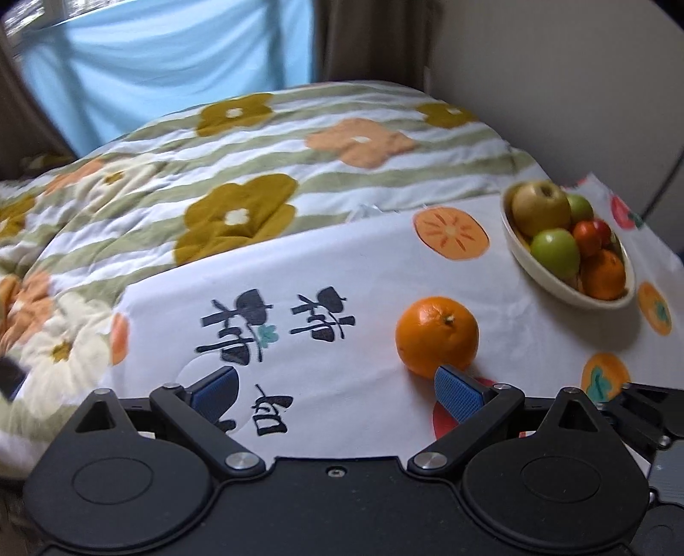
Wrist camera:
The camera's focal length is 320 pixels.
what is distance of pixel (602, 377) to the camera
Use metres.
about 0.222 m
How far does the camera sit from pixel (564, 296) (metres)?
about 0.248 m
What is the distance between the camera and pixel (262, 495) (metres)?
about 0.052 m
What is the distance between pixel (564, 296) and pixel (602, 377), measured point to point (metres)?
about 0.092 m
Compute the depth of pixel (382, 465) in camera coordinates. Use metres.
about 0.062 m
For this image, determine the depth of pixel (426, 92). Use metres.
about 1.268 m
